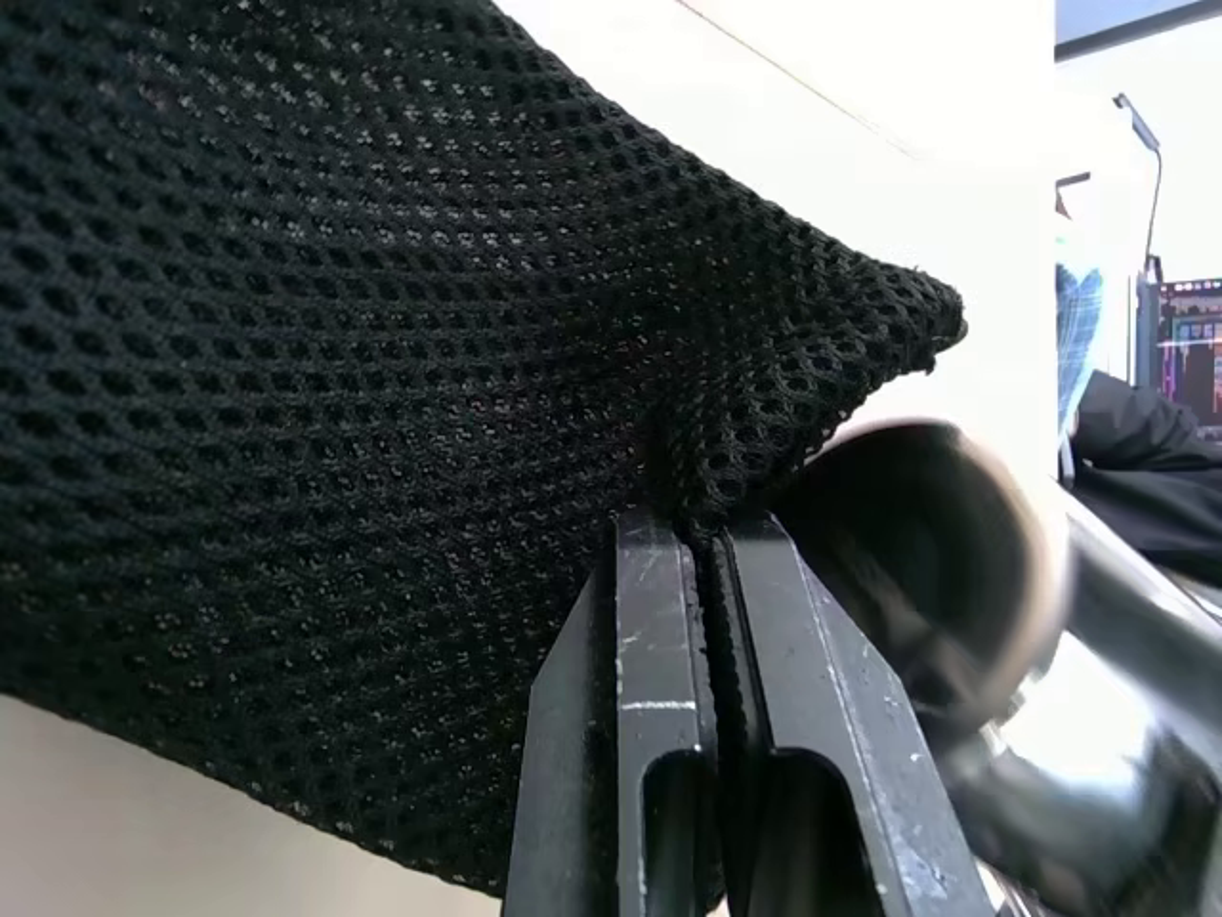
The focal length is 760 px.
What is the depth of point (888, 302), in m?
0.090
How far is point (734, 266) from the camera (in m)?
0.106
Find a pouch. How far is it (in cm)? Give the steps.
Pixel: (382, 383)
Edges: (125, 738), (551, 54)
Apparent span = √((551 - 125)² + (738 - 54)²) = 806 px
Real span ≈ 9.8 cm
Depth = focal length × real span / apparent span = 760 × 9.8 / 806 = 9.2 cm
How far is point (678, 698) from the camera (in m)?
0.059
